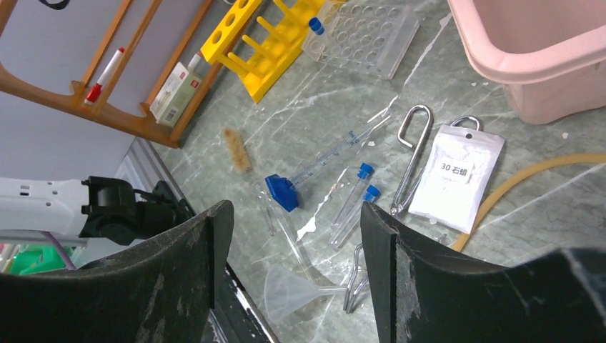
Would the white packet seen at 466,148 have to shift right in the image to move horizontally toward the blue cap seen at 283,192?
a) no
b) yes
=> a
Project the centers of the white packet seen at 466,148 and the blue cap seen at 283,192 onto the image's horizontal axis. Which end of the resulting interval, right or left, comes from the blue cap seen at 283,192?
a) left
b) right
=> a
